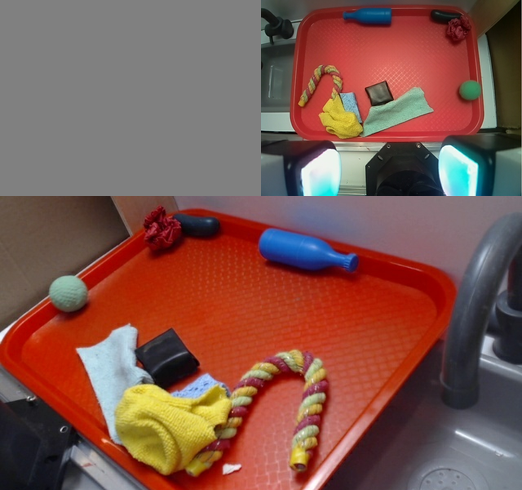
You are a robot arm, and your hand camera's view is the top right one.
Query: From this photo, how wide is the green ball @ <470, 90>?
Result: 4.5 cm
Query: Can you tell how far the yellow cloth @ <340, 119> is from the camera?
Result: 27.4 cm
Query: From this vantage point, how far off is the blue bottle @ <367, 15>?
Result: 29.9 cm
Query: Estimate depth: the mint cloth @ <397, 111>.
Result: 29.1 cm
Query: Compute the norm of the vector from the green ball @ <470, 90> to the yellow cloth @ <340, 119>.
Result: 27.3 cm
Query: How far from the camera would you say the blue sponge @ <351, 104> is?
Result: 28.4 cm
